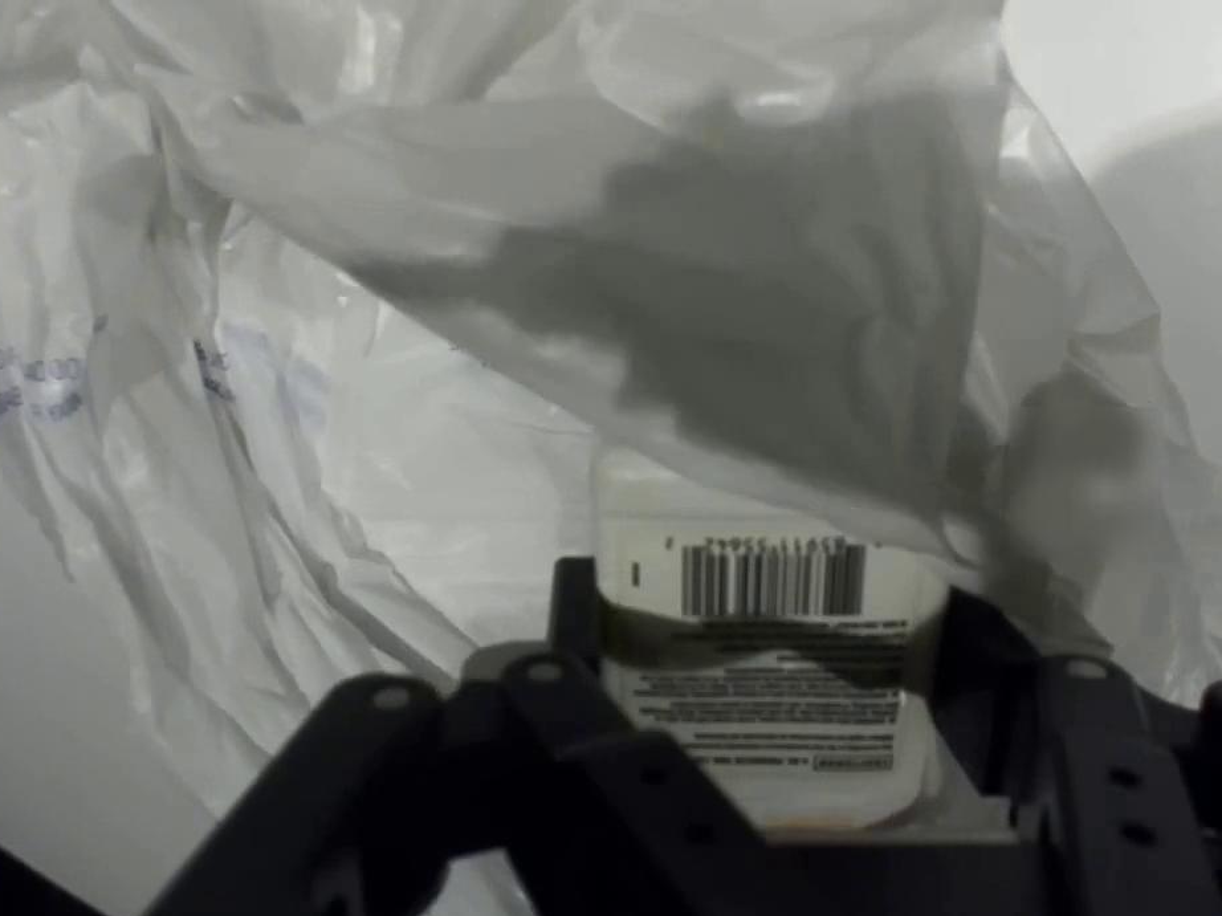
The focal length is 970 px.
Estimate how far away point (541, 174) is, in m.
0.156
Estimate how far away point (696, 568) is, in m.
0.146
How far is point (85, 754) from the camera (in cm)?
49.1
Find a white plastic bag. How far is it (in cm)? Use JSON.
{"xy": [725, 227], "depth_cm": 15.3}
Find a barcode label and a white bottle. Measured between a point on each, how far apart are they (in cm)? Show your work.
Barcode label: at (749, 578), depth ≈ 14.5 cm
White bottle: at (772, 634), depth ≈ 14.6 cm
Offset in the image plane ≈ 0.9 cm
Depth offset = 14.6 − 14.5 = 0.1 cm
Straight-line distance = √(offset in the image plane² + depth offset²) = √(0.9² + 0.1²) = 0.9 cm
